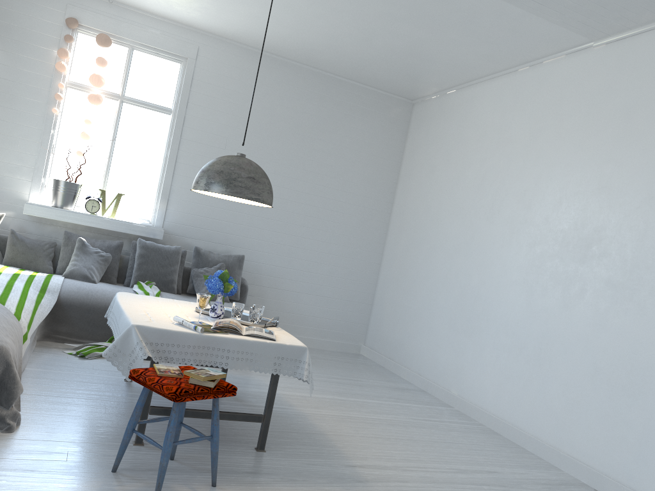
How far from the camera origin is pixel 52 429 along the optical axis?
3.35 meters

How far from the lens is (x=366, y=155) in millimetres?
7891

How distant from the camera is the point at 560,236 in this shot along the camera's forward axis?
5077 mm

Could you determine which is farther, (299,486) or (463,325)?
(463,325)

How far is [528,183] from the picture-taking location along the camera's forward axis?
5.59 meters

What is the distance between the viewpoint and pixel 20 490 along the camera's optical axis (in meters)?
2.61

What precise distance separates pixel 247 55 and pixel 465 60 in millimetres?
2729

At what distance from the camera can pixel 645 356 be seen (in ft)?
13.5

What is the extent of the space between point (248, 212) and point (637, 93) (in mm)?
4539

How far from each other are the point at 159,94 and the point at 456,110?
3639mm

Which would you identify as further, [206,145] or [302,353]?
[206,145]

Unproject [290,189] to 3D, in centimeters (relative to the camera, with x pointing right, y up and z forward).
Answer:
(-50, 88, 753)

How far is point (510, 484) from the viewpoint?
3.99 m

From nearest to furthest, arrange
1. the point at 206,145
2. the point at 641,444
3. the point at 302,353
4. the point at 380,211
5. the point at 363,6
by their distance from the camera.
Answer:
1. the point at 302,353
2. the point at 641,444
3. the point at 363,6
4. the point at 206,145
5. the point at 380,211

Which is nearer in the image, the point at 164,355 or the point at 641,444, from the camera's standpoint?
the point at 164,355

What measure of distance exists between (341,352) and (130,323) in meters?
4.82

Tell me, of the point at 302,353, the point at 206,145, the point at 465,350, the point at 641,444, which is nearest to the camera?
the point at 302,353

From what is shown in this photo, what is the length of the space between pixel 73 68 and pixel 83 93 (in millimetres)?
283

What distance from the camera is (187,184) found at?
7.02 meters

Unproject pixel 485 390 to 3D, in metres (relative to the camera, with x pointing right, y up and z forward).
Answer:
(1.57, -1.34, 5.61)

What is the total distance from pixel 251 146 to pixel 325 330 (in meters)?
2.69

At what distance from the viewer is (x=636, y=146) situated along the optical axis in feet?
14.8

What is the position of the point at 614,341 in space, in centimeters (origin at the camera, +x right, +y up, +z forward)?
(221, -66, 438)
